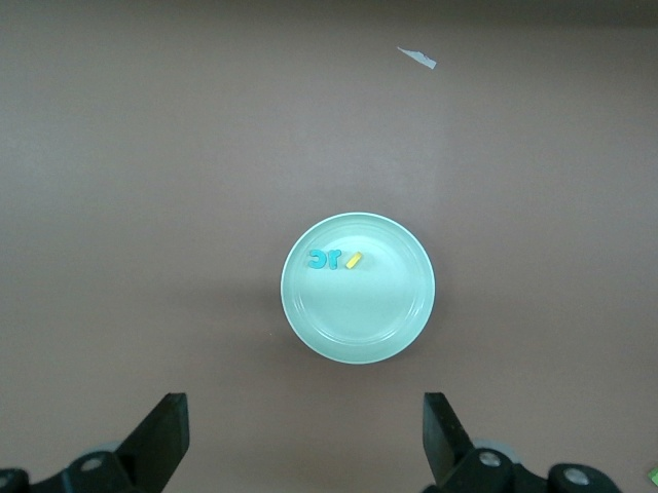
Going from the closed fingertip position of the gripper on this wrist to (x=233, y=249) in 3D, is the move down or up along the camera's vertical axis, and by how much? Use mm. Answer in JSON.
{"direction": "up", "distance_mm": 65}

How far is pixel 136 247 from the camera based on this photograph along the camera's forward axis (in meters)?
0.544

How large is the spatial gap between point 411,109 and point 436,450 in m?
0.467

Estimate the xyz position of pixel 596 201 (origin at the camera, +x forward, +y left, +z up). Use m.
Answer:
(0.519, -0.348, 0.065)

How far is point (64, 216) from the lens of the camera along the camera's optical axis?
0.544m

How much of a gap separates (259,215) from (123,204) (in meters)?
0.187

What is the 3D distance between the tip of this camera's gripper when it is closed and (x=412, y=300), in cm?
37.7

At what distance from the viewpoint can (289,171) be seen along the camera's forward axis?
0.529m

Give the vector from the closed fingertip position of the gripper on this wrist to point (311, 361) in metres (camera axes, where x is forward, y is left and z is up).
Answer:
(0.384, 0.019, -0.089)

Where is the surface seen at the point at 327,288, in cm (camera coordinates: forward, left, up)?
(53.2, 0.6, -4.9)

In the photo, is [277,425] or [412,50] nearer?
[412,50]

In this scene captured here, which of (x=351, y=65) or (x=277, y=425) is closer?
(x=351, y=65)

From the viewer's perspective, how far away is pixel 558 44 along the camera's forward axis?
1.663ft

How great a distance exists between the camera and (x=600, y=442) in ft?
1.784

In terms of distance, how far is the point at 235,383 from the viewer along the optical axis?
554 millimetres

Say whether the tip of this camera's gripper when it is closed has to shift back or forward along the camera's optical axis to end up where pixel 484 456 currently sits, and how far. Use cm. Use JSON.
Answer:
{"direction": "back", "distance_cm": 5.9}

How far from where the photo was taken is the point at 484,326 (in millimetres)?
536

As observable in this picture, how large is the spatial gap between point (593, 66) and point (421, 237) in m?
0.311

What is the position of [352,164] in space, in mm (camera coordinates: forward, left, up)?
(526, -26, 114)

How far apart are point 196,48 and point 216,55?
2.8cm

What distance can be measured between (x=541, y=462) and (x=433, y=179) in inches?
16.56

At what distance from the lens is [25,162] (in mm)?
540

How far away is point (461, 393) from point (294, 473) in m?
0.260

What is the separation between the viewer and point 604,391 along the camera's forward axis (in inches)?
21.19
